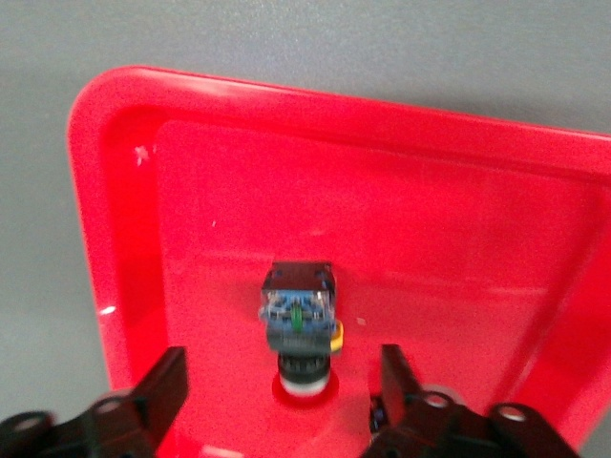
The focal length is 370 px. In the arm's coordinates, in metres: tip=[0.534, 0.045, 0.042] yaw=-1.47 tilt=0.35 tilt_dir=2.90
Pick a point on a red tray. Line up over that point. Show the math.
Red tray: at (461, 226)
Going straight down, the gripper lands at: (292, 340)
Error right in the picture ≈ 0.081 m
Error up in the picture ≈ 0.052 m
Picture right, in the arm's axes = (cos(yaw), sin(yaw)) = (cos(-1.47), sin(-1.47)) = (0.101, -0.995)
Picture up, in the arm's axes = (-sin(yaw), cos(yaw)) = (0.995, 0.101)
Move = error right · picture right + error up · picture up = 0.081 · (0.101, -0.995) + 0.052 · (0.995, 0.101) = (0.060, -0.075) m
Goal = tip + move = (0.534, 0.045) + (0.060, -0.075) = (0.594, -0.030) m
Distance to move = √(0.060² + (-0.075)²) = 0.096 m
Lined up already (within 0.02 m)? 0.096 ≥ 0.02, so no
